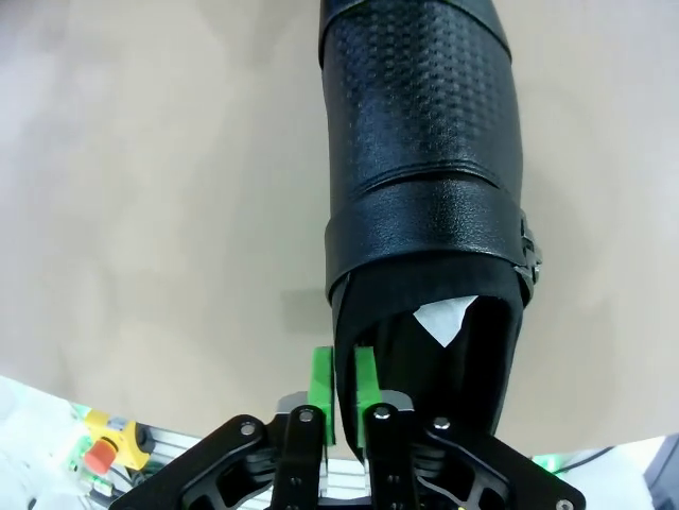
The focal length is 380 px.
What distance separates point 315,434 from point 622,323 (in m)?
0.21

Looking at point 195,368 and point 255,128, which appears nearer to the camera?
point 255,128

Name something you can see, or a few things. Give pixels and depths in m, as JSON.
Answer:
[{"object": "red stop button", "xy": [99, 454], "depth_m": 0.380}, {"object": "textured black shoe", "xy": [425, 160], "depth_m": 0.111}]

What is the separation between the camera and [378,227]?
0.361ft

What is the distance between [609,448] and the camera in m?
0.36

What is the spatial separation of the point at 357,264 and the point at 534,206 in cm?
12.4

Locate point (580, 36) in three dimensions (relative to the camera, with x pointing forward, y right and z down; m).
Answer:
(0.148, 0.127, -0.118)

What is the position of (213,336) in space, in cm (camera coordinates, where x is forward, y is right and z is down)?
(22.8, -7.8, 4.6)

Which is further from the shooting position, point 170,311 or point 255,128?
point 170,311

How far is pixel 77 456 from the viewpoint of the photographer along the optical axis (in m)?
0.42

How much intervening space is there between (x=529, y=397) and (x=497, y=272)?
0.17 metres

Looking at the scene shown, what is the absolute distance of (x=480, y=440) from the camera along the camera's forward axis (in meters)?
0.09

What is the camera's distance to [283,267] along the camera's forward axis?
0.21 meters

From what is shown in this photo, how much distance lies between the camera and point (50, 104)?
0.19 metres

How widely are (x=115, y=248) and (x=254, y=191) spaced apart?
10.3cm

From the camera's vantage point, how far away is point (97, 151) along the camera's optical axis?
0.20 metres

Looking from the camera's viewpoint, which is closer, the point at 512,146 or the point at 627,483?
the point at 512,146

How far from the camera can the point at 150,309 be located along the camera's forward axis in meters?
0.23
